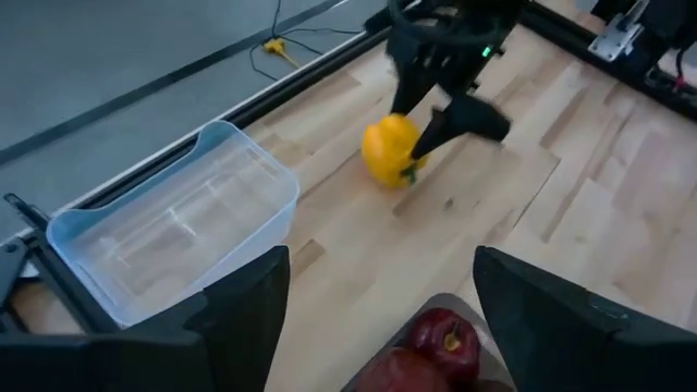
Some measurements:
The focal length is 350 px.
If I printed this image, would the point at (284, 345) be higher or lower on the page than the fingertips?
In the image, the point at (284, 345) appears lower than the fingertips.
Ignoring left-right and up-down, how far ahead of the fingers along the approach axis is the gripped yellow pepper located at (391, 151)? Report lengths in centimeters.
Estimated 31.4 cm.
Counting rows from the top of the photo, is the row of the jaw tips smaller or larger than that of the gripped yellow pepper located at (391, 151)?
The row number is larger for the jaw tips.
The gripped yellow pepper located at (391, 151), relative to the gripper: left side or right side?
Right, as far as I can tell.
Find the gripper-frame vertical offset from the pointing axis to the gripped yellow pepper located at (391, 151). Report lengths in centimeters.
Go 3.4 cm down.
